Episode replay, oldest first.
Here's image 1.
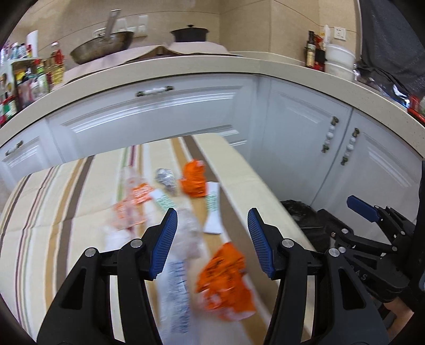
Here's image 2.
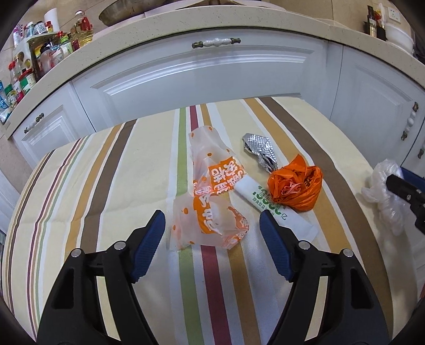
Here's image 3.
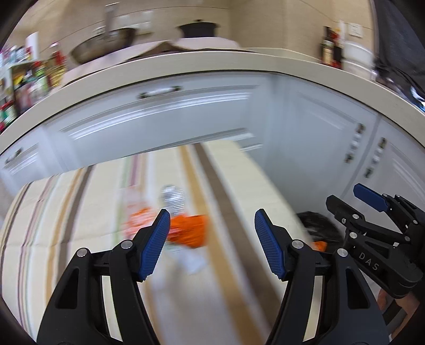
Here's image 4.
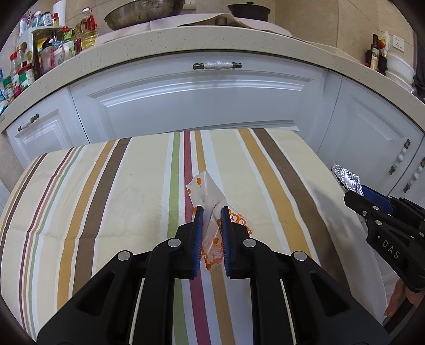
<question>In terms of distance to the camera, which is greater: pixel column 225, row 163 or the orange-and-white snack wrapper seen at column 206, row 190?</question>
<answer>pixel column 225, row 163</answer>
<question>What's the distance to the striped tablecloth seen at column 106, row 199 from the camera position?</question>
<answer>roughly 19.7 cm</answer>
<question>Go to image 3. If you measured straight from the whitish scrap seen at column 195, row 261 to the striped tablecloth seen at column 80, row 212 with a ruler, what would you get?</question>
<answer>roughly 23.5 cm</answer>
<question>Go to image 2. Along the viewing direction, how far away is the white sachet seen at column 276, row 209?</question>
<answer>roughly 13.1 cm</answer>
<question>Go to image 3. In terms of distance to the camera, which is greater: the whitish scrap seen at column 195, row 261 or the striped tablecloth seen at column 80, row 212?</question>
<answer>the striped tablecloth</answer>
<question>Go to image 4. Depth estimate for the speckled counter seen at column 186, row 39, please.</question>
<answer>roughly 26.7 cm</answer>
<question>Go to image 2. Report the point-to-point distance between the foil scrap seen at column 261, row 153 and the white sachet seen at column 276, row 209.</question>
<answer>roughly 6.6 cm</answer>
